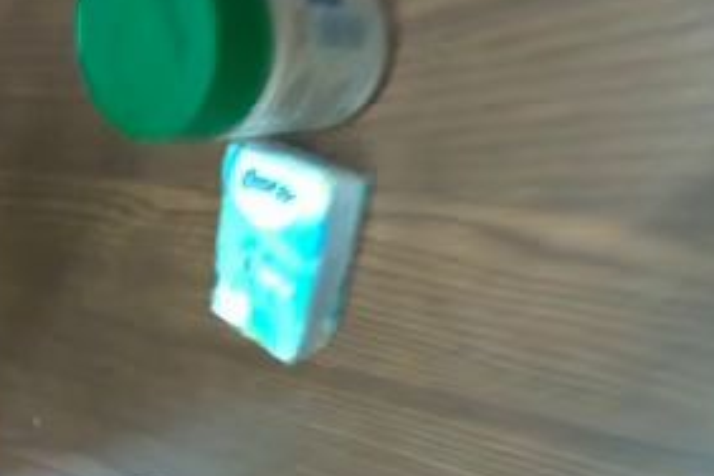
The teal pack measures 2.1 in across.
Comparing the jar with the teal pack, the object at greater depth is the teal pack.
